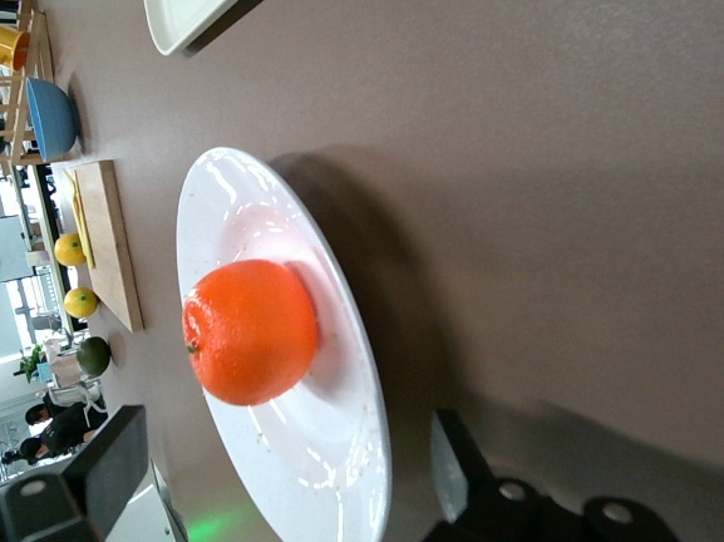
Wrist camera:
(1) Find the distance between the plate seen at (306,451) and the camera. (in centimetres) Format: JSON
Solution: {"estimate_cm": 27.6}
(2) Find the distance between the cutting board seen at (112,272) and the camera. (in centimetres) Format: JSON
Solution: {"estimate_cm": 71.9}
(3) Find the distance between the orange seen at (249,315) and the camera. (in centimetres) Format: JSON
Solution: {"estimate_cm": 23.1}
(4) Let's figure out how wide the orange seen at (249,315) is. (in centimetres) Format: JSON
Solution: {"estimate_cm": 6.6}
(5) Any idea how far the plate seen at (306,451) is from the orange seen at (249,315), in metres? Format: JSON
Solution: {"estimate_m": 0.099}
